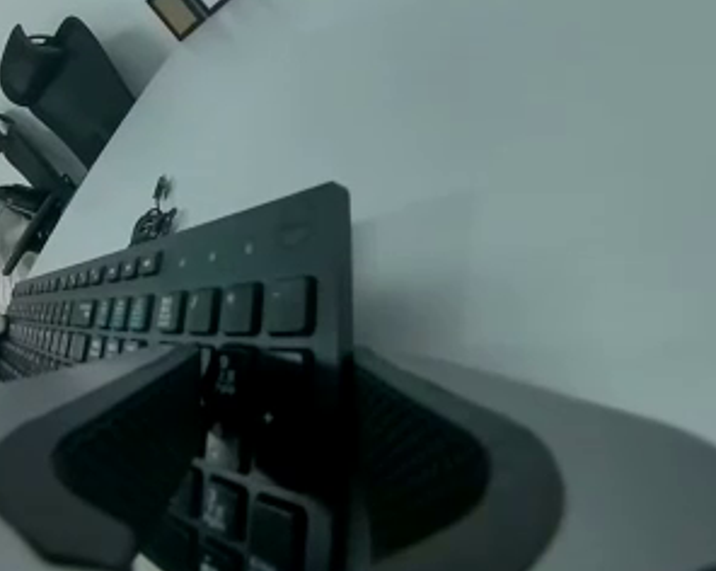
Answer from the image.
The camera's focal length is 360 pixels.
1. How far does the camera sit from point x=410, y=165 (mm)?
About 140 mm.
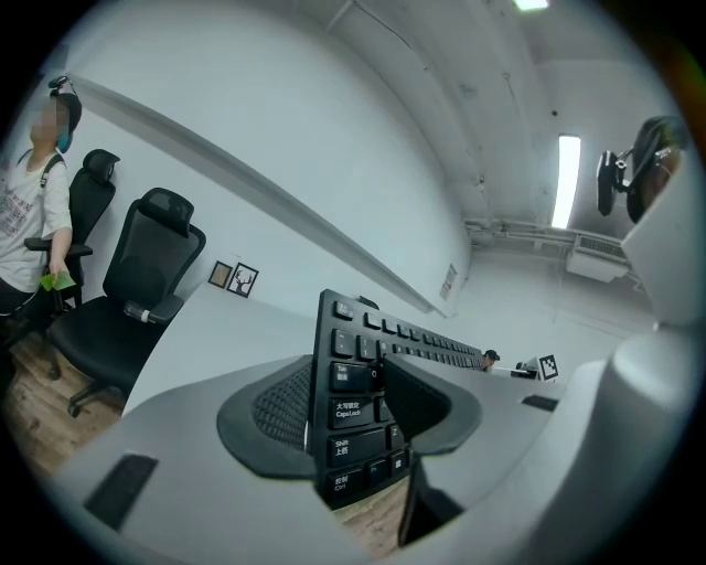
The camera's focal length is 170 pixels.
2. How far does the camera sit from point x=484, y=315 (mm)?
About 1492 mm.
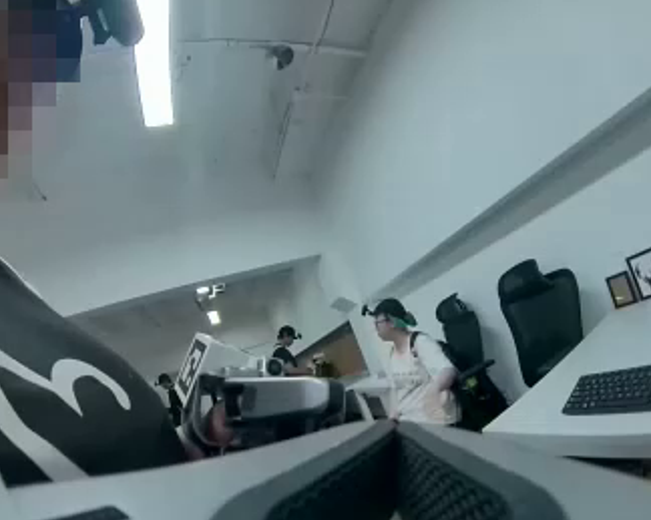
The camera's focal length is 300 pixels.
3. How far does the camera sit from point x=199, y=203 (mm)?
About 3134 mm.
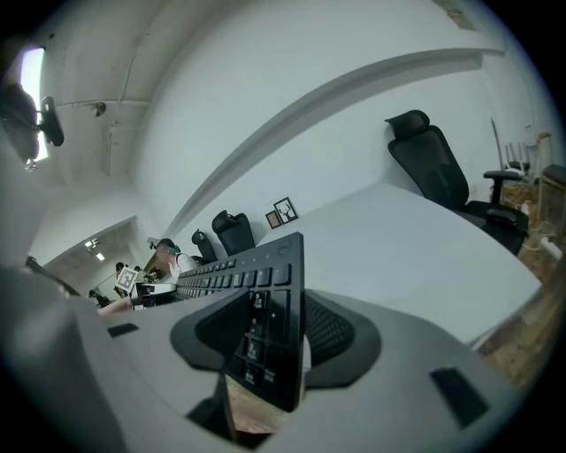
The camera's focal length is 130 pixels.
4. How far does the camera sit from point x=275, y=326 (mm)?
About 91 mm.
